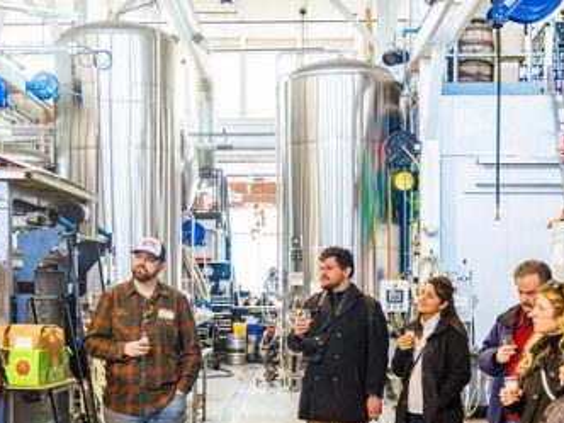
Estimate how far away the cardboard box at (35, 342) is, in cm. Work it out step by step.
Edges: (7, 339), (64, 343)
Real size ≈ 25.5 cm
Size in the image = √((64 - 7)² + (343 - 339)²) = 57 px
Focal length ≈ 960 px
Distance = focal length × real size / size in the image = 960 × 25.5 / 57 = 429.5 cm
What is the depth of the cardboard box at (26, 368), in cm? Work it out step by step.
Edges: (4, 368), (48, 368)
Real size ≈ 19.1 cm
Size in the image = 48 - 4 = 44 px
Distance = focal length × real size / size in the image = 960 × 19.1 / 44 = 416.7 cm
